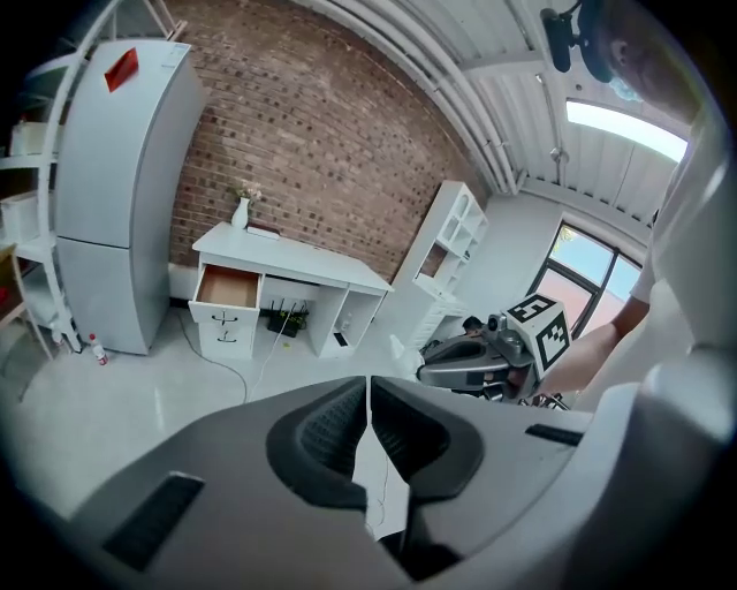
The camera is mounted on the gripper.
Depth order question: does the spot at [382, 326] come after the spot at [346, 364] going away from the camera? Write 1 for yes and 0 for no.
1
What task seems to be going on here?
Someone seems to be using hand-held grippers in a room, though nothing is being gripped yet.
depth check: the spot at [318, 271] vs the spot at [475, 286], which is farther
the spot at [475, 286]
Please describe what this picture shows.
A fisheye view past a closed gripper shows a white desk with an open drawer against a brick wall, a tall fridge on the left, and a person with another gripper on the right.
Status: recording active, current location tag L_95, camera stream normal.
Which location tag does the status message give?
The location tag is L_95.
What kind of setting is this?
An indoor room with a pale, shiny floor
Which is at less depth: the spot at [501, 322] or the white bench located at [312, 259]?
the spot at [501, 322]
